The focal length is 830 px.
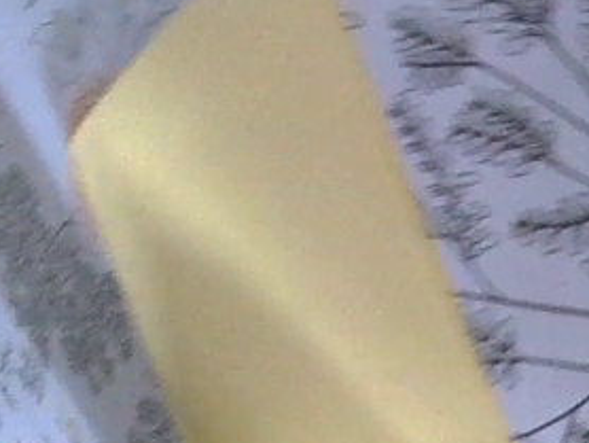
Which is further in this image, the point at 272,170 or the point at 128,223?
the point at 128,223

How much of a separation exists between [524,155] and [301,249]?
0.173 ft

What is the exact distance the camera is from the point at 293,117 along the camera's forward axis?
14.1 centimetres

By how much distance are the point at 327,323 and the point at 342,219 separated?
0.066ft

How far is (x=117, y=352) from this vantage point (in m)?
0.218

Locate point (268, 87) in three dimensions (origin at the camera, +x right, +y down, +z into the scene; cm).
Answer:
(-0.4, -2.3, 14.5)

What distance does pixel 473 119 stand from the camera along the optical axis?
109 millimetres

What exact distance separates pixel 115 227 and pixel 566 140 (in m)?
0.130

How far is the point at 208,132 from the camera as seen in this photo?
16.3 cm

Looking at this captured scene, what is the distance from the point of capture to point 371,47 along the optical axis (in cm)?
12.3

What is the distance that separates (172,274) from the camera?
7.34 inches

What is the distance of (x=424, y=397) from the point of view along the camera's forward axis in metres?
0.128

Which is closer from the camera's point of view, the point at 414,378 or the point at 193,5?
the point at 414,378

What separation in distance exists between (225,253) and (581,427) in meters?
0.083

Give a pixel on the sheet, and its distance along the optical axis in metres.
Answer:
[282, 278], 0.153 metres

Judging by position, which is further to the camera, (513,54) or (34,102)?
(34,102)

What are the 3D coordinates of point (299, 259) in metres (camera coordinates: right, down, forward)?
(0.001, 0.007, 0.148)

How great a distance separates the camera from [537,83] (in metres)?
0.100
